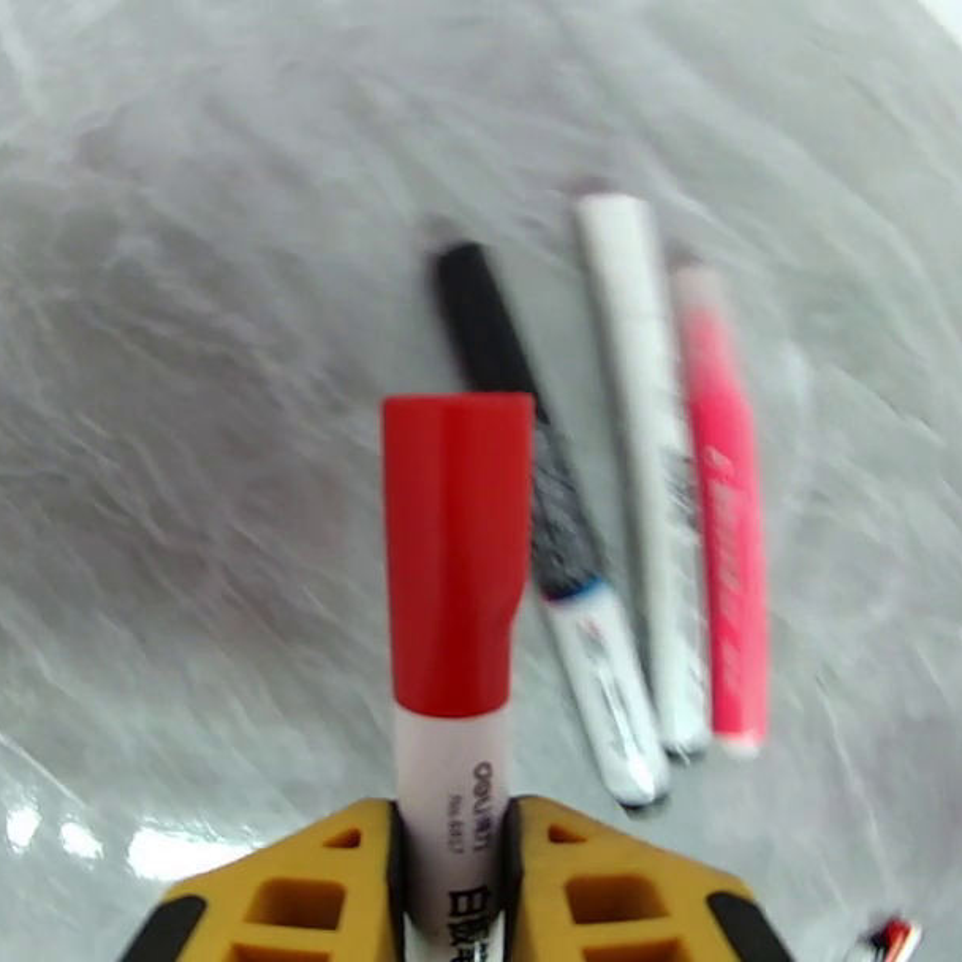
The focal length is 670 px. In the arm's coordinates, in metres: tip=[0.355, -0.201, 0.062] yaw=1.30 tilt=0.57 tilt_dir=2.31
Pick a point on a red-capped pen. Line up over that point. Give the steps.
Red-capped pen: at (459, 742)
Spot straight below the gripper: (386, 712)
Offset right in the picture ≈ -0.007 m (measured parallel to the ground, though from here the point appears right of the landing spot)
Offset up in the picture ≈ 0.019 m (measured parallel to the ground, though from here the point appears below the landing spot)
Picture right, in the arm's axes = (cos(yaw), sin(yaw)) = (cos(1.30), sin(1.30)) = (0.267, 0.964)
Picture up, in the arm's axes = (-sin(yaw), cos(yaw)) = (-0.964, 0.267)
Move = offset right * picture right + offset up * picture up = -0.007 * (0.267, 0.964) + 0.019 * (-0.964, 0.267) = (-0.020, -0.002) m
New position = tip + move = (0.355, -0.201) + (-0.020, -0.002) = (0.335, -0.203) m
Length of the move = sqrt((-0.020)^2 + (-0.002)^2) = 0.02010 m
Lined up already (within 0.02 m)? 0.02010 >= 0.02, so no
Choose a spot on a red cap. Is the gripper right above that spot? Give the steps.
Red cap: at (454, 546)
Spot straight below the gripper: (386, 712)
Offset right in the picture ≈ -0.010 m (measured parallel to the ground, though from here the point appears right of the landing spot)
Offset up in the picture ≈ 0.043 m
Picture right, in the arm's axes = (cos(yaw), sin(yaw)) = (cos(1.30), sin(1.30)) = (0.267, 0.964)
Picture up, in the arm's axes = (-sin(yaw), cos(yaw)) = (-0.964, 0.267)
Move = offset right * picture right + offset up * picture up = -0.010 * (0.267, 0.964) + 0.043 * (-0.964, 0.267) = (-0.044, 0.002) m
New position = tip + move = (0.355, -0.201) + (-0.044, 0.002) = (0.311, -0.199) m
Length of the move = sqrt((-0.044)^2 + 0.002^2) = 0.044 m
Lined up (within 0.02 m)? 0.044 >= 0.02, so no
